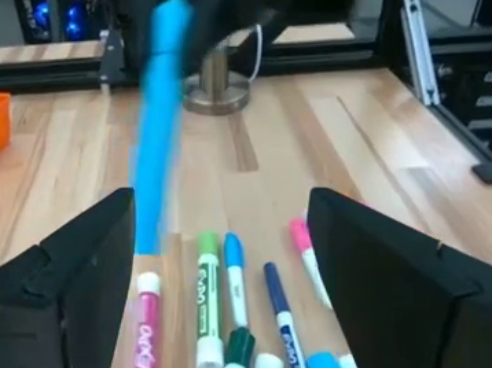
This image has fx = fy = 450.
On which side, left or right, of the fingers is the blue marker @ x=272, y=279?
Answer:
right
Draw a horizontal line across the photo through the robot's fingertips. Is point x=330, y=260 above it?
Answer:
no
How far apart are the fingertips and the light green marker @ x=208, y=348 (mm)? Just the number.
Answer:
222
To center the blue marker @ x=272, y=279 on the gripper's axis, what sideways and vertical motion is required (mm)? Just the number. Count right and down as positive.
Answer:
[57, 171]
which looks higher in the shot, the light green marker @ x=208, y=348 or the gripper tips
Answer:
the gripper tips
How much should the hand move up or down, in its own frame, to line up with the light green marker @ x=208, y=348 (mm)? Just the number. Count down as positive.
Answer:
179
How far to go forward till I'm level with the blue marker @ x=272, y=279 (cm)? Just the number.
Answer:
19
